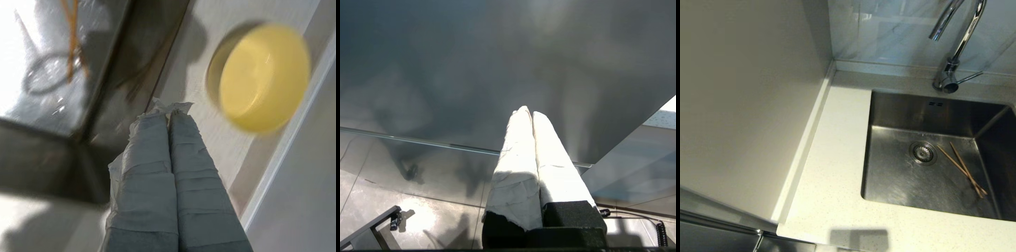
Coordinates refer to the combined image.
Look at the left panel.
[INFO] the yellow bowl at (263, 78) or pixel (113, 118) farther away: pixel (113, 118)
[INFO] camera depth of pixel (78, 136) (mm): 506
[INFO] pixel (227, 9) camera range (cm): 33.2
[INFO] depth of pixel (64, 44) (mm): 465
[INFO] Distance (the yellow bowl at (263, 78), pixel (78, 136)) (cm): 32.9
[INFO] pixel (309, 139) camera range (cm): 36.5
